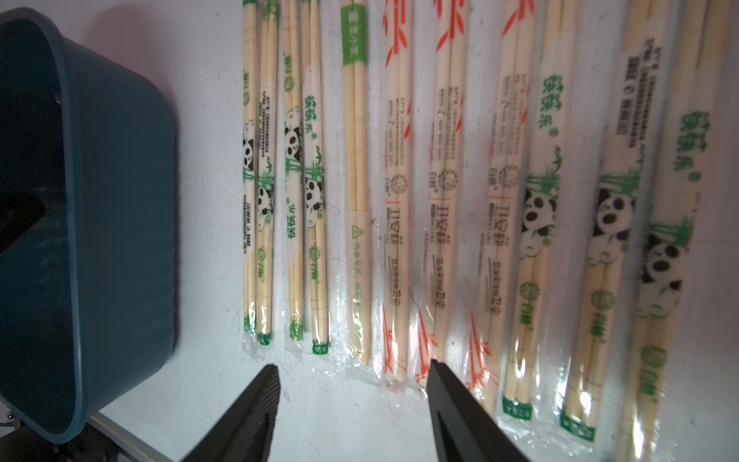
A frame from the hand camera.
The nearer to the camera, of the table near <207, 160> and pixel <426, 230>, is pixel <426, 230>.
